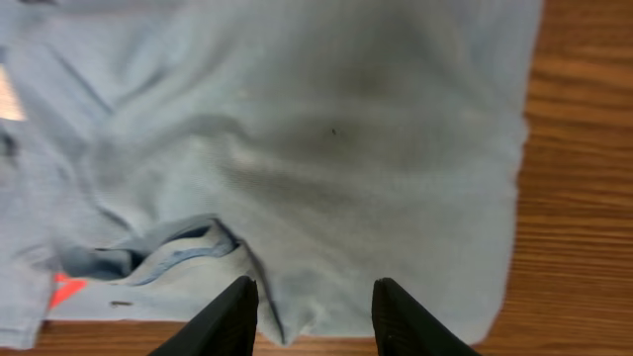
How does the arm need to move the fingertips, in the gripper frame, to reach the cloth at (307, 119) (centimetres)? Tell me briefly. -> Move 0.3cm to the left, 3.3cm up and 7.6cm forward.
